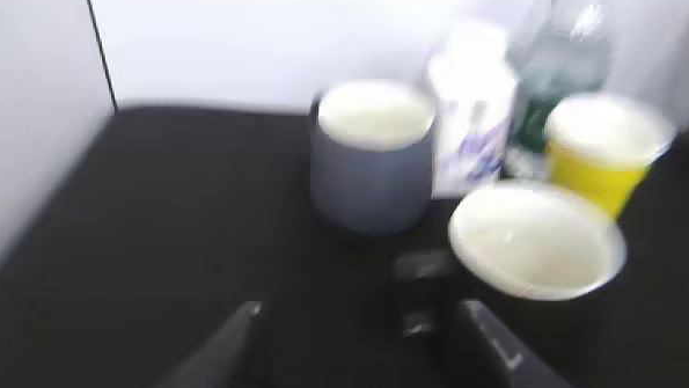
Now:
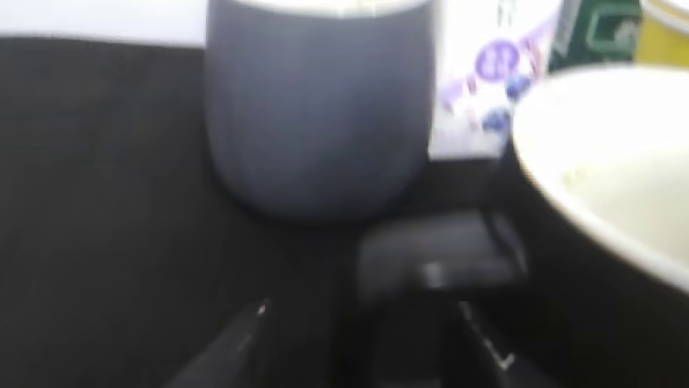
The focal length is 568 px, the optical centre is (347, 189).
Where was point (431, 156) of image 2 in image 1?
[433, 196]
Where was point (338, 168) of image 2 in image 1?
[382, 209]
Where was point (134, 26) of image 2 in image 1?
[250, 98]
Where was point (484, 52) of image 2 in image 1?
[465, 141]
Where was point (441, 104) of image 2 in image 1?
[440, 168]
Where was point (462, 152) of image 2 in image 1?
[453, 193]
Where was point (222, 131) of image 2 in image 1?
[322, 187]
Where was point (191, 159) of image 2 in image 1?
[298, 195]
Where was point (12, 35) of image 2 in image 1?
[174, 103]
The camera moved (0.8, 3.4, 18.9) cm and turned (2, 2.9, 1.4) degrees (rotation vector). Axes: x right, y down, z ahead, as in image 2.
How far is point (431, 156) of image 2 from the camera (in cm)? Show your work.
Same point in image 1: (433, 196)
Lens distortion: small
Corrected for the turn = (433, 196) rotated by (-2, -2.9, -1.4) degrees = (404, 214)
Parallax in y = 214 − 156 = 58 px
Pixels from centre = 214 − 189 = 25 px
Depth = (focal length × move down − pixels from centre × move ahead) / parallax = (568 × 3.4 − 25 × 18.9) / 58 = (1931.2 − 472.5) / 58 = 1458.7 / 58 = 25.2 cm
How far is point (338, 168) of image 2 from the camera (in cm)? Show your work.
Same point in image 1: (382, 209)
Lens distortion: small
Corrected for the turn = (382, 209) rotated by (-2, -2.9, -1.4) degrees = (354, 228)
Parallax in y = 228 − 168 = 60 px
Pixels from centre = 228 − 189 = 39 px
Depth = (focal length × move down − pixels from centre × move ahead) / parallax = (568 × 3.4 − 39 × 18.9) / 60 = (1931.2 − 737.1) / 60 = 1194.1 / 60 = 19.9 cm
